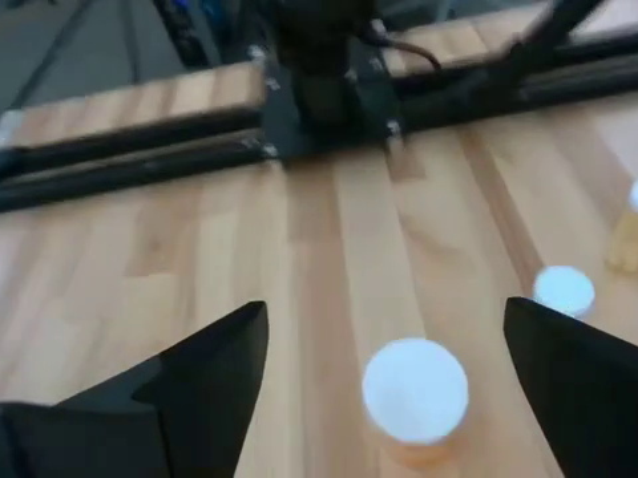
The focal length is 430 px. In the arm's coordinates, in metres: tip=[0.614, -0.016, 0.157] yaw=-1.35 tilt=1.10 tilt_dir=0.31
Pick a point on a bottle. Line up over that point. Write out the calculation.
Bottle: pixel (415, 389)
Going straight down, the gripper lands at: (404, 434)
Gap right in the image ≈ 0.006 m
Gap up in the image ≈ 0.018 m
Image right, in the arm's axes = (cos(yaw), sin(yaw)) = (cos(-1.35), sin(-1.35)) = (0.219, -0.976)
Image up, in the arm's axes = (-sin(yaw), cos(yaw)) = (0.976, 0.219)
Move = gap right × image right + gap up × image up = 0.006 × (0.219, -0.976) + 0.018 × (0.976, 0.219) = (0.019, -0.002) m
New position = tip + move = (0.614, -0.016) + (0.019, -0.002) = (0.633, -0.018) m
Length of the move = √(0.019² + (-0.002)²) = 0.019 m
Lined up already (within 0.02 m)? 0.019 < 0.02, so yes
